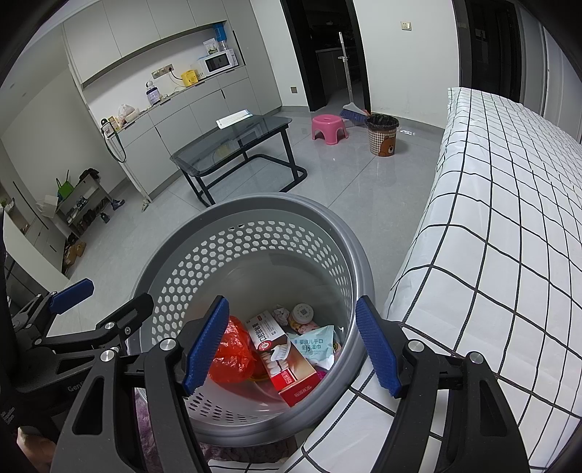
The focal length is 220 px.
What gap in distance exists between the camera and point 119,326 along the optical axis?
0.10 metres

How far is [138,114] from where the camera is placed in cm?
146.0

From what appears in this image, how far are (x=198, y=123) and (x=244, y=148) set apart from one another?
4.405 feet

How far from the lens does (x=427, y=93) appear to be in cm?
138.1

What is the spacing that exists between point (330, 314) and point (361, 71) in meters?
2.31

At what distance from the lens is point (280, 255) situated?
321mm

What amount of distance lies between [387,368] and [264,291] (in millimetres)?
323

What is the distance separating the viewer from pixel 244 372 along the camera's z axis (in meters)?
0.26

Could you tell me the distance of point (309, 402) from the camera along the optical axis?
114mm

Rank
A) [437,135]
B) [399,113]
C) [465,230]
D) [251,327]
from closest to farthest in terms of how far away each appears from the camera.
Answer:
1. [465,230]
2. [251,327]
3. [437,135]
4. [399,113]

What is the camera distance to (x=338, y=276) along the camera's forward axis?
0.793ft

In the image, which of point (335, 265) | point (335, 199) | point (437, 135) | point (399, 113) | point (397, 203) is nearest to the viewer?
point (335, 265)

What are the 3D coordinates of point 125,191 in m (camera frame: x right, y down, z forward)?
(-2.347, -0.809, 2.412)

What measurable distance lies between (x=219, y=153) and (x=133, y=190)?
2.06 meters

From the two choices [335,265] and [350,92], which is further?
[350,92]

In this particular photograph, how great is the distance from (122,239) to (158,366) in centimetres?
223.4

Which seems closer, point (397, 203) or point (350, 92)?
point (397, 203)

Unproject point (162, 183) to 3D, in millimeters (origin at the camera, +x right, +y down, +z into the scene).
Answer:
(-1333, -670, 1931)

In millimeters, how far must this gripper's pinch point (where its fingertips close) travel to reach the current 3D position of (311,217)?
122

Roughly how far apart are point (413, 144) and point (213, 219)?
72.87 inches

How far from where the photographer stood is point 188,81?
1.68 m

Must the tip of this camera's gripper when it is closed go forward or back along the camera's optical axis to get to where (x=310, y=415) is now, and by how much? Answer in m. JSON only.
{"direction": "back", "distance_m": 0.020}

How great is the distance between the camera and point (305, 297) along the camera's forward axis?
0.38 metres

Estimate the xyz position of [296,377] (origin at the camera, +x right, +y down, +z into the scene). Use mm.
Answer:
(4, 153, 237)

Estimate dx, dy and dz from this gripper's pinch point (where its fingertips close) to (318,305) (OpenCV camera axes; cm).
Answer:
(4.1, 5.8, 23.8)

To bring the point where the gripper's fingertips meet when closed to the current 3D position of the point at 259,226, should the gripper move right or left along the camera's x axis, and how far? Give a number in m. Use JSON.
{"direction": "left", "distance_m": 0.044}
